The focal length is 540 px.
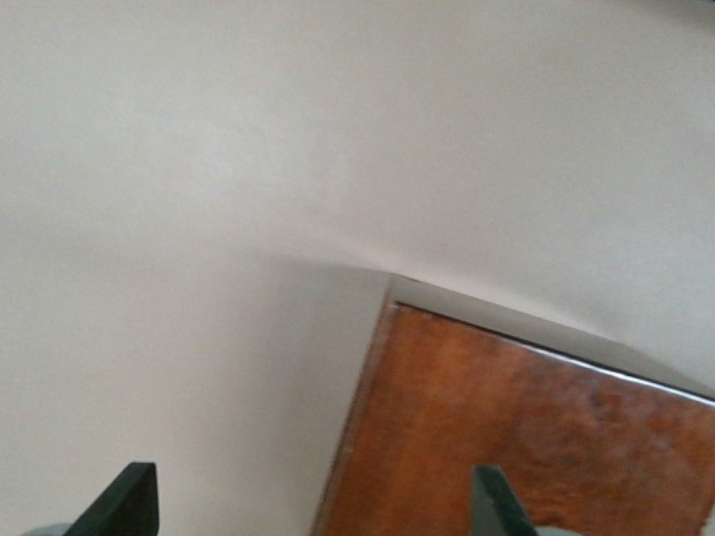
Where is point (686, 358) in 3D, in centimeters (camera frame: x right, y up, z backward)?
(35.2, -9.8, -57.0)

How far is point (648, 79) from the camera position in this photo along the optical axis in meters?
0.551

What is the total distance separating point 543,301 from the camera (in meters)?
0.572

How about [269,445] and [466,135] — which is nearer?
[466,135]

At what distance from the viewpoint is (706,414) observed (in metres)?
0.363

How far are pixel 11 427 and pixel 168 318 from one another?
0.245 m

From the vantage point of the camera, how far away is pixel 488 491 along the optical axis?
133 mm

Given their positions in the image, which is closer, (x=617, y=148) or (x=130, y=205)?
(x=617, y=148)

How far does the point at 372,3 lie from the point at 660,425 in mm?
470

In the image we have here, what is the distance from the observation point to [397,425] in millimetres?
377

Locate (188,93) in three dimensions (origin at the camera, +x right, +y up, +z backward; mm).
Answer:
(-183, 188, -579)

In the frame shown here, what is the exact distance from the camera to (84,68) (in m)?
0.584

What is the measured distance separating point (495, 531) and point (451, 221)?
0.466 metres

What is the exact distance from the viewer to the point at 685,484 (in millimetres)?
368

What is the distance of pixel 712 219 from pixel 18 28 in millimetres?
769

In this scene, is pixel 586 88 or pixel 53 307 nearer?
pixel 586 88

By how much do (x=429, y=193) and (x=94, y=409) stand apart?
0.461 meters

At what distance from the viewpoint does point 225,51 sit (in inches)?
22.57

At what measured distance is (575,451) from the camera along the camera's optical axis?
0.371 metres

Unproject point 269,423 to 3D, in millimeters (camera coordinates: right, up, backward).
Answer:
(-102, -179, -604)

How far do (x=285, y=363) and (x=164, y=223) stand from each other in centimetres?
20.6
